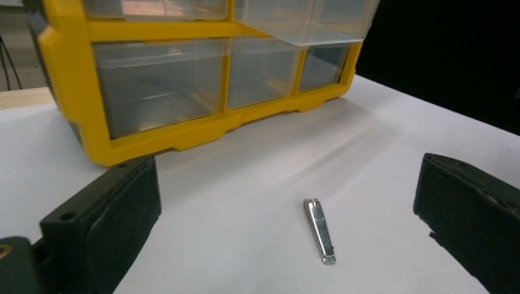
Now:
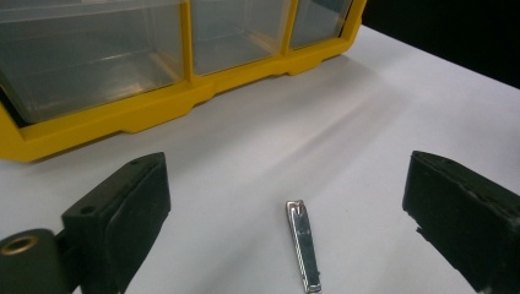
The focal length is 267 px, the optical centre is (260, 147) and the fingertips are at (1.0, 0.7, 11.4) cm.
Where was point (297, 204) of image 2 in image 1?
[313, 200]
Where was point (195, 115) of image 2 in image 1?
[226, 140]
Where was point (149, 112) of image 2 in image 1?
[192, 134]
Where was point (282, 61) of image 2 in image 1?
[293, 100]
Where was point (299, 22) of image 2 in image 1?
[305, 71]
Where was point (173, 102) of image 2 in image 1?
[210, 128]
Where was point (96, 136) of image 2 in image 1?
[154, 151]
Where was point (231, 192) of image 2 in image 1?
[259, 194]
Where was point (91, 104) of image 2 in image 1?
[152, 127]
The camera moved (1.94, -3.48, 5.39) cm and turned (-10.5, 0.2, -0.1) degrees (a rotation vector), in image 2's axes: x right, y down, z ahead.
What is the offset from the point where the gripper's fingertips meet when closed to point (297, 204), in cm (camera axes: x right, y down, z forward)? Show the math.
In image 1: (313, 200)
Lens distortion: small
Without the rotation = (313, 200) rotated by (10.5, -0.2, 0.1) degrees = (311, 150)
Shift in y = 150 - 204 = -54 px
Pixels from centre = 150 - 147 = 3 px
Depth = (focal length * move down - pixels from centre * move ahead) / shift = (267 * (-3.48) - 3 * 5.39) / (-54) = (-929.16 - 16.17) / (-54) = -945.33 / (-54) = 17.5 cm
Right of the camera = (x - centre x) * depth / focal length = (297 - 260) * 17.5 / 267 = 2.4 cm
Down from the camera = (y - centre y) * depth / focal length = (204 - 147) * 17.5 / 267 = 3.7 cm
Offset = (right, down, depth) - fingertips = (2.4, 3.7, 17.5) - (1.0, 0.7, 11.4) = (1.4, 3.0, 6.1) cm
Between the fingers? no
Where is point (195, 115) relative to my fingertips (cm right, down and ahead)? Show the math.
In image 1: (226, 140)
Lens distortion: small
Without the rotation = (226, 140) rotated by (10.5, -0.2, 0.1) degrees = (224, 90)
Shift in x = 224 - 195 = 29 px
Pixels from centre = 224 - 260 = -36 px
Depth = (focal length * move right - pixels from centre * move ahead) / shift = (267 * 1.94 - (-36) * 5.39) / 29 = (517.98 - (-194.04)) / 29 = 712.02 / 29 = 24.6 cm
Right of the camera = (x - centre x) * depth / focal length = (195 - 260) * 24.6 / 267 = -6.0 cm
Down from the camera = (y - centre y) * depth / focal length = (115 - 147) * 24.6 / 267 = -2.9 cm
Offset = (right, down, depth) - fingertips = (-6.0, -2.9, 24.6) - (1.0, 0.7, 11.4) = (-7.0, -3.6, 13.2) cm
Between the fingers? no
